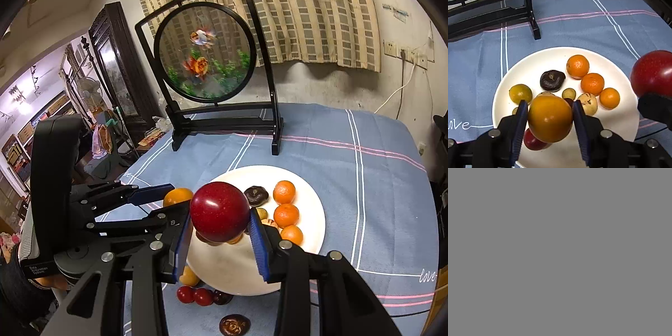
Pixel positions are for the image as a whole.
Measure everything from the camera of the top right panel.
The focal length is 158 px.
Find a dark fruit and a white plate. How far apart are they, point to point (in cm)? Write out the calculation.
Dark fruit: at (552, 80), depth ≈ 28.7 cm
White plate: at (621, 121), depth ≈ 24.5 cm
Offset across the image ≈ 14.3 cm
Depth offset = 28.7 - 24.5 = 4.2 cm
Total distance = √(offset across the image² + depth offset²) = √(14.3² + 4.2²) = 14.9 cm
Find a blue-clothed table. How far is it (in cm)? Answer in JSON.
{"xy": [452, 80], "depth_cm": 32.0}
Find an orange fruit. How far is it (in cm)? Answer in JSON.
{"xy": [550, 119], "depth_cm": 10.4}
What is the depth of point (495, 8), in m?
0.502
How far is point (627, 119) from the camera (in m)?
0.240
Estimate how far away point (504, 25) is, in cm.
44.7
